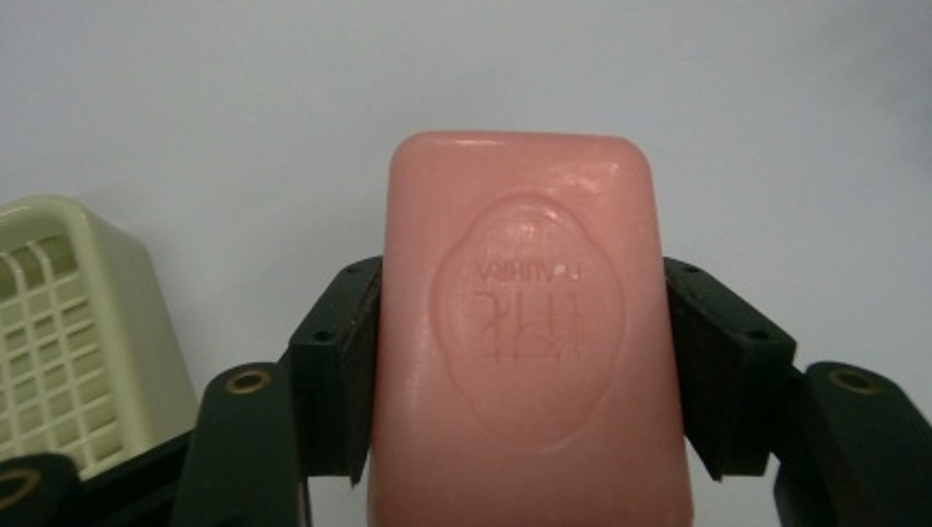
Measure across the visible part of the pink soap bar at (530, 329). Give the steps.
Real size ~ 4.8 cm
Endpoints: (381, 329), (669, 329)
Size in the image = 669 - 381 = 288 px
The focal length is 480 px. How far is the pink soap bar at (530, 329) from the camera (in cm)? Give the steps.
Distance = focal length * real size / size in the image = 480 * 4.8 / 288 = 8.0 cm
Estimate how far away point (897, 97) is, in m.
0.23
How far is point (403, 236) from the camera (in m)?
0.08
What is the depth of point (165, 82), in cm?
22.9
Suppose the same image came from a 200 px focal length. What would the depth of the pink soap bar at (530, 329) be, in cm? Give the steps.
Distance = focal length * real size / size in the image = 200 * 4.8 / 288 = 3.3 cm
